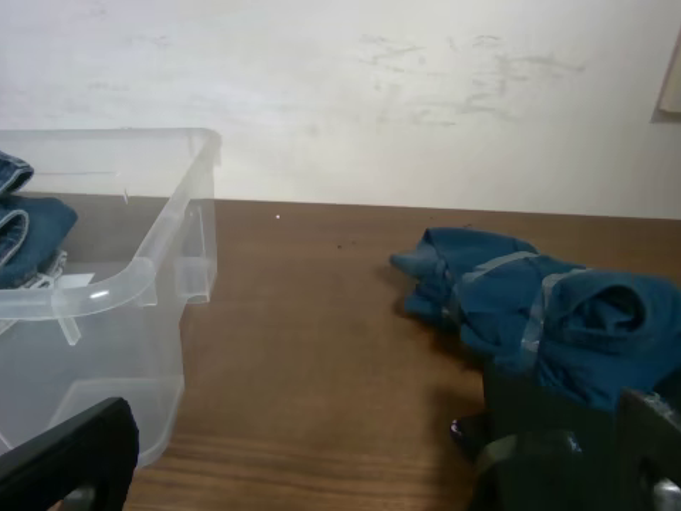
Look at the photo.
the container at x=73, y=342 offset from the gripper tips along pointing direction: 10.6 cm
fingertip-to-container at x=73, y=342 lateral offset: 13.4 cm left
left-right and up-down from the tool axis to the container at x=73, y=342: 13.4 cm left, then 5.7 cm down
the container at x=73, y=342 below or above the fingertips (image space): above
